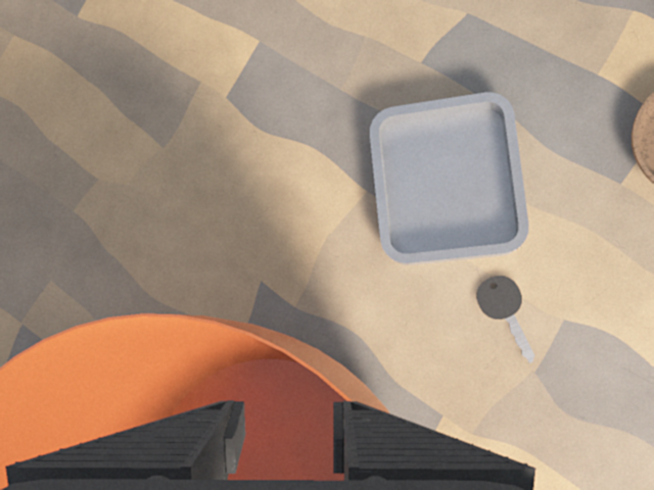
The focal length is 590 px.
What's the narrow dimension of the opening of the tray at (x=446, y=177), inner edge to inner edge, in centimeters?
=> about 7 centimetres
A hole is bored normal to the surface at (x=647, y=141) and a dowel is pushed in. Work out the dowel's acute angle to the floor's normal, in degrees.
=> about 2 degrees
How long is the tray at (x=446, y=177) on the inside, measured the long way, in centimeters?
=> about 8 centimetres
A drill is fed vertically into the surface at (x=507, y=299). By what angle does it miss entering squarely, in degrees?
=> about 0 degrees
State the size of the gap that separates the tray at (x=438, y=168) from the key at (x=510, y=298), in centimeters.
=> about 1 centimetre
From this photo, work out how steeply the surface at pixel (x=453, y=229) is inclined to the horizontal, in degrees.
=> about 0 degrees
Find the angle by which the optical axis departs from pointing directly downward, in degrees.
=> about 13 degrees
